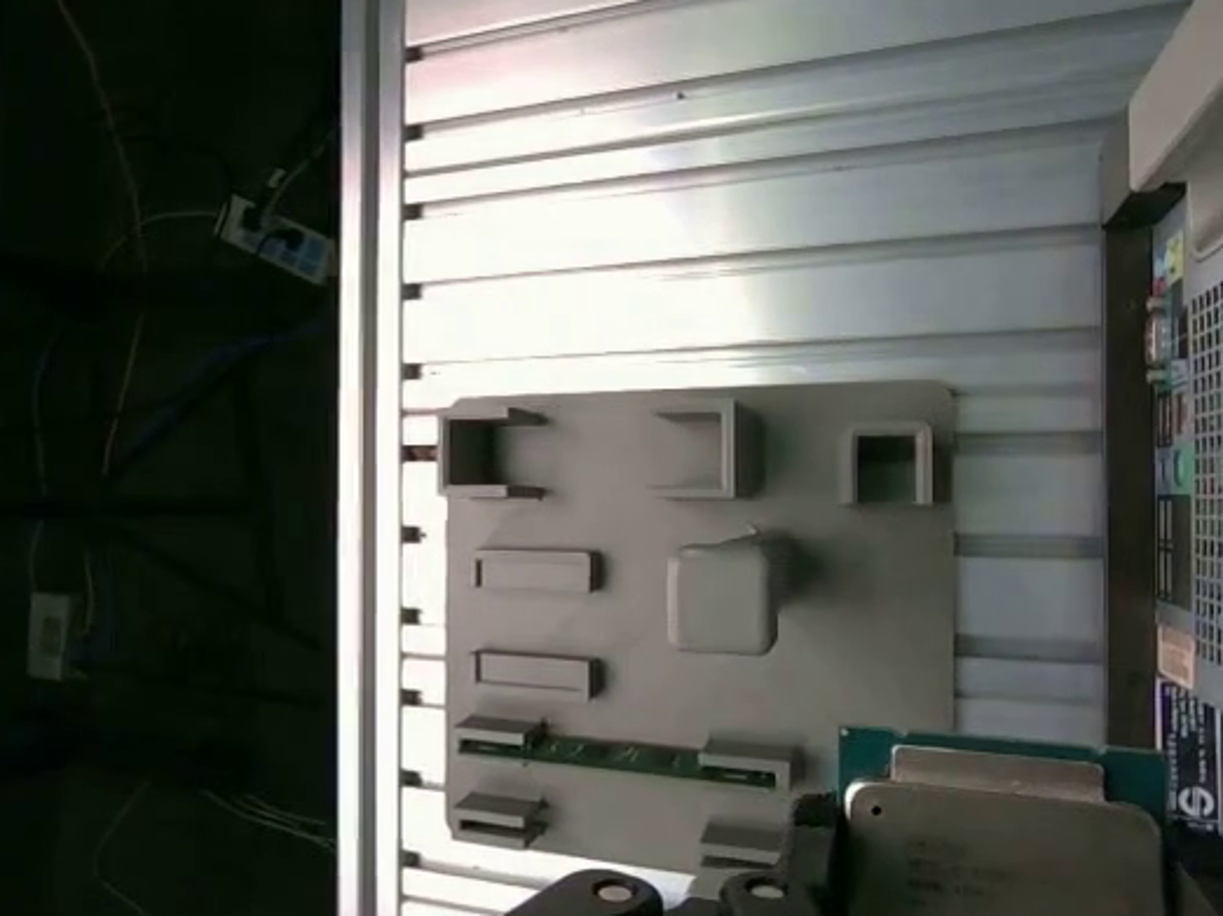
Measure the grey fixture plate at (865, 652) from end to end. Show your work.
Real span ≈ 20.2 cm
Edge pixels: (448, 629), (954, 623)
Span in pixels = √((954 − 448)² + (629 − 623)²) = 506 px
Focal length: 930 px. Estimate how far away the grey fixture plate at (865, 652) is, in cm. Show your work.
Depth = focal length × real span / span in pixels = 930 × 20.2 / 506 = 37.1 cm
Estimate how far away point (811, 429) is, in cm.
35.8
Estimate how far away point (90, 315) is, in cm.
160.6
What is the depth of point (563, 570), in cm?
38.1
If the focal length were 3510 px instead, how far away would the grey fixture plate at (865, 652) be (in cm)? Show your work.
Depth = focal length × real span / span in pixels = 3510 × 20.2 / 506 = 140.1 cm
